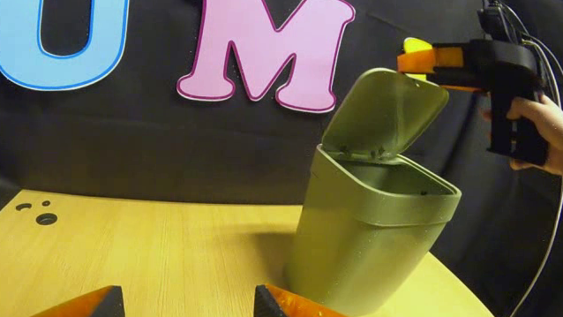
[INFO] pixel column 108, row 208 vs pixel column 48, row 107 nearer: Pixel column 48, row 107.
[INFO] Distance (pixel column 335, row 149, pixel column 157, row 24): 395 millimeters.
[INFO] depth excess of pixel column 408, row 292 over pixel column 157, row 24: 96 millimeters.
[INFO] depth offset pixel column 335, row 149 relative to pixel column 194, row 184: -161 millimeters.
